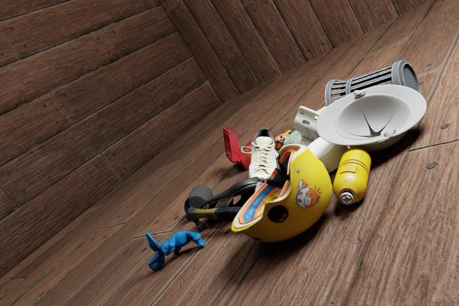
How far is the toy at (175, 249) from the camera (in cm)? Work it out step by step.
Edge pixels: (149, 245), (205, 245)
True size across the view ≈ 15.4 cm
Size in pixels = 205 − 149 = 56 px
Focal length ≈ 390 px
Distance from the camera = focal length × true size / size in pixels = 390 × 15.4 / 56 = 107.2 cm
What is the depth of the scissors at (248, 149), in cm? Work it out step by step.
Edge pixels: (240, 149), (278, 154)
True size across the view ≈ 13.6 cm
Size in pixels = √((278 − 240)² + (154 − 149)²) = 38 px
Distance from the camera = focal length × true size / size in pixels = 390 × 13.6 / 38 = 139.6 cm
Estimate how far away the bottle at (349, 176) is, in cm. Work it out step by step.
Edge pixels: (356, 148), (345, 205)
True size across the view ≈ 12.7 cm
Size in pixels = √((356 − 345)² + (205 − 148)²) = 58 px
Distance from the camera = focal length × true size / size in pixels = 390 × 12.7 / 58 = 85.4 cm
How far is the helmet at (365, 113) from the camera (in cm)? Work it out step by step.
Edge pixels: (317, 132), (426, 102)
True size across the view ≈ 28.6 cm
Size in pixels = √((426 − 317)² + (132 − 102)²) = 113 px
Distance from the camera = focal length × true size / size in pixels = 390 × 28.6 / 113 = 98.7 cm
